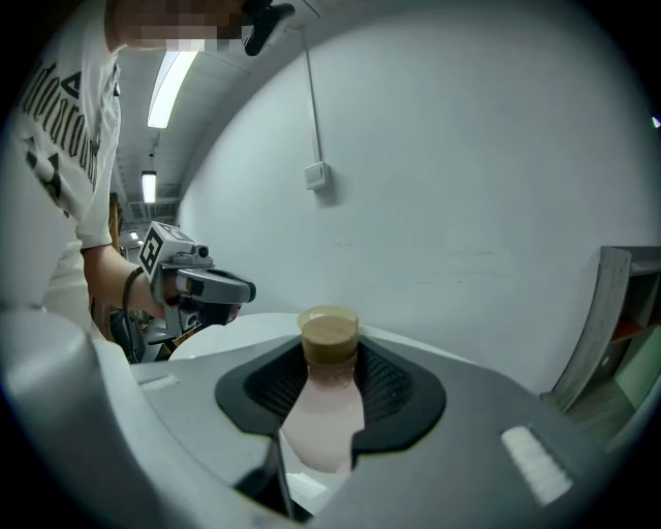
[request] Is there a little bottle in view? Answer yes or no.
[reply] yes
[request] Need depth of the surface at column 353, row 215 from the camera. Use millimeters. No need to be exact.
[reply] approximately 530 mm
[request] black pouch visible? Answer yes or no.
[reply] no
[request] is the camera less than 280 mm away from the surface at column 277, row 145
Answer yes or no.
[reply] no
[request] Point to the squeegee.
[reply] I can't tell, because I don't see any squeegee.
